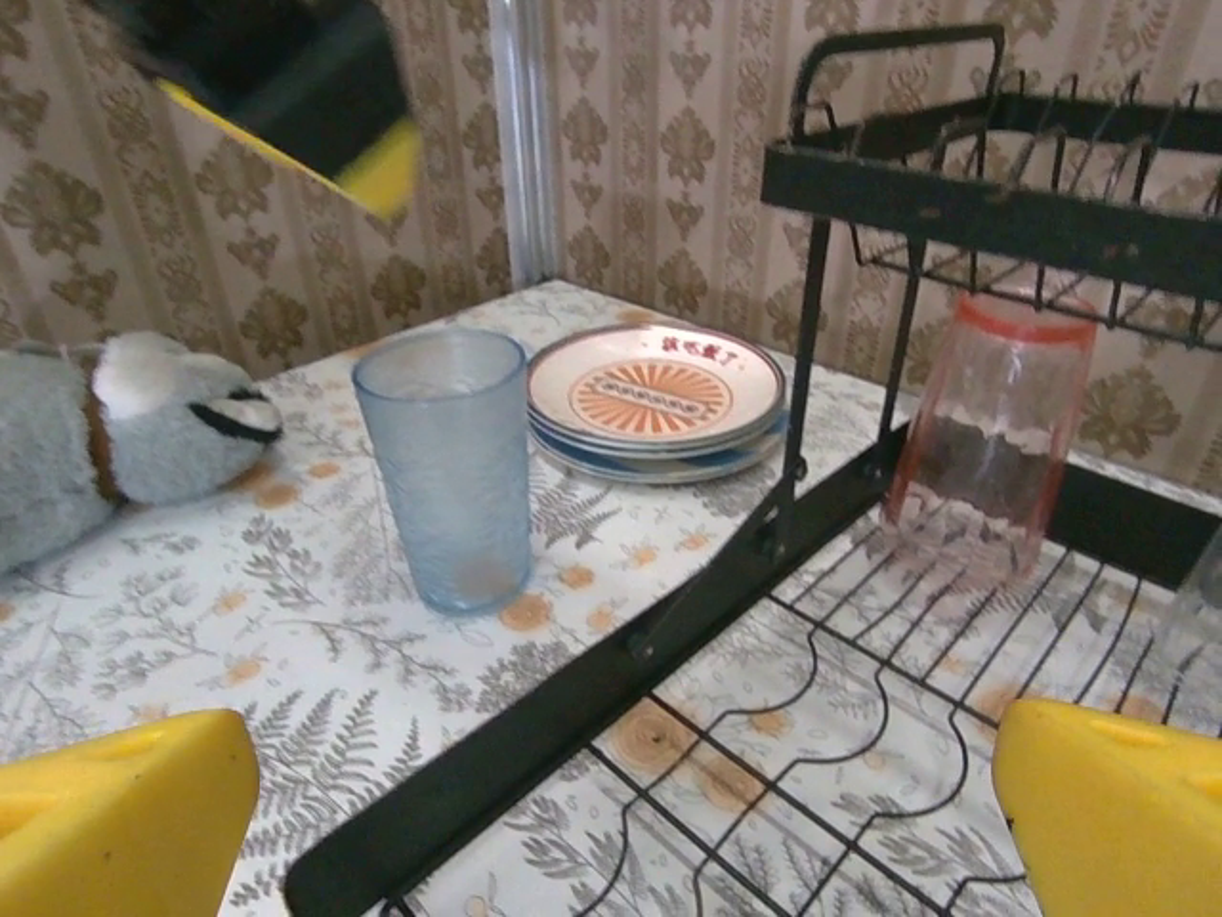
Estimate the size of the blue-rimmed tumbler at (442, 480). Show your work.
Physical span ≈ 14.9 cm
Edge pixels: (439, 331), (445, 610)
Span in pixels = √((445 − 439)² + (610 − 331)²) = 279 px
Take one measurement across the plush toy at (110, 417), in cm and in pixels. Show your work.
Physical span ≈ 11.3 cm
Edge pixels: (82, 346), (144, 503)
Span in pixels = √((144 − 82)² + (503 − 346)²) = 169 px
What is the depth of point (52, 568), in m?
0.45
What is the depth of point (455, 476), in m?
0.36
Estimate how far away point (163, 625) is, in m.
0.41
